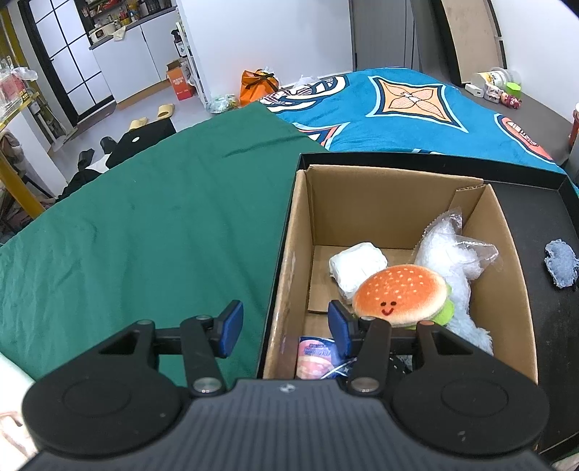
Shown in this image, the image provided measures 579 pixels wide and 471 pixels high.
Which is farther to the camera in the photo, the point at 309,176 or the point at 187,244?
the point at 187,244

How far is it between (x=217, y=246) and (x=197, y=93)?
5.767 feet

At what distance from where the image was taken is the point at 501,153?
0.299 metres

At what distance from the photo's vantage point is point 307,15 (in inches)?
40.41

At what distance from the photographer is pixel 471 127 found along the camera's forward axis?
13.55 inches

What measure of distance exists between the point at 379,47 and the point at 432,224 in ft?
4.511

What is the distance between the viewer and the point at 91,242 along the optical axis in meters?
0.335

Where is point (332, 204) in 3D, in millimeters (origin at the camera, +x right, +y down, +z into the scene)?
(36, -28, 203)

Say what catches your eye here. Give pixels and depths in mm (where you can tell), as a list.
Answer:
- white soft pack (356, 266): 195 mm
- pink-blue packet (315, 357): 163 mm
- black tray (543, 174)
- cardboard box (398, 203): 189 mm
- burger plush (400, 294): 128 mm
- green cloth (145, 217): 343 mm

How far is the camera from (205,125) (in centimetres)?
45.7

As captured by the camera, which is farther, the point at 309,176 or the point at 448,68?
the point at 448,68

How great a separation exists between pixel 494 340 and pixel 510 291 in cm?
3.3

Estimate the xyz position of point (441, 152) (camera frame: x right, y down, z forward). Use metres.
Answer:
(0.220, -0.125, 0.321)

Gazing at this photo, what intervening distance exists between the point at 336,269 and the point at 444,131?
32.2 cm

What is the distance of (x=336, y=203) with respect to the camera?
202mm

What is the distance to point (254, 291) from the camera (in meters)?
0.248

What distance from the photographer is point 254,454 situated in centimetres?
3.8

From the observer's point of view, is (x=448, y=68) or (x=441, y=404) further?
(x=448, y=68)
